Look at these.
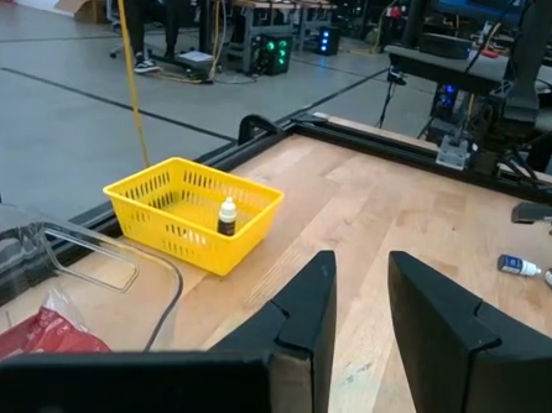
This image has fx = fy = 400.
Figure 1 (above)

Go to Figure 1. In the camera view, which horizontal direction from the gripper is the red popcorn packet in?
left
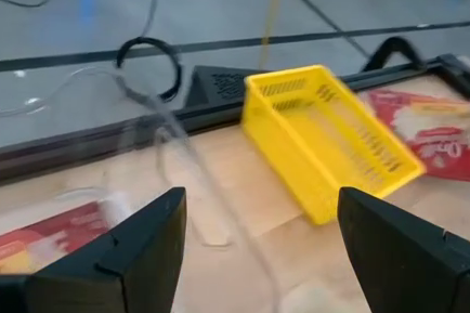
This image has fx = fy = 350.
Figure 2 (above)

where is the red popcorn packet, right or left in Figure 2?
right
